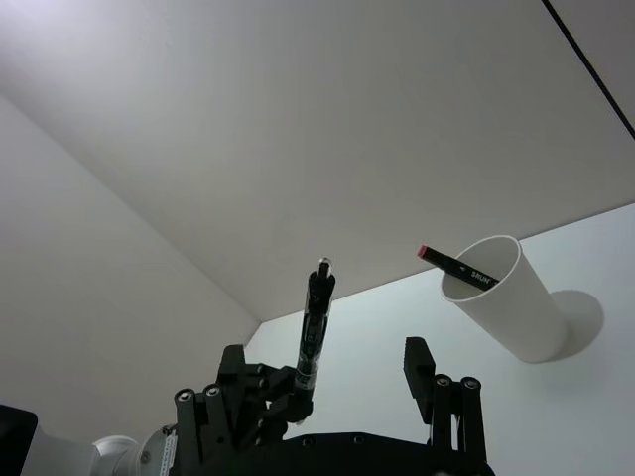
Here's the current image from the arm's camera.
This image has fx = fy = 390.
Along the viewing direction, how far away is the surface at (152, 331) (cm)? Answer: Around 92.1cm.
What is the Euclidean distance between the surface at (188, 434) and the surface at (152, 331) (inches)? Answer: Looks like 34.2in.
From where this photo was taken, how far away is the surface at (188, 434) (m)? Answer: The camera is 0.138m from the surface at (188, 434).
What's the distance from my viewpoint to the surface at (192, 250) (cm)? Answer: Around 104.9cm.
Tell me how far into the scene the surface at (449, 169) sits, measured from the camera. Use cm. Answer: The surface at (449, 169) sits about 53.3cm away.
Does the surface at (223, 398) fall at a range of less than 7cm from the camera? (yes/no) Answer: no
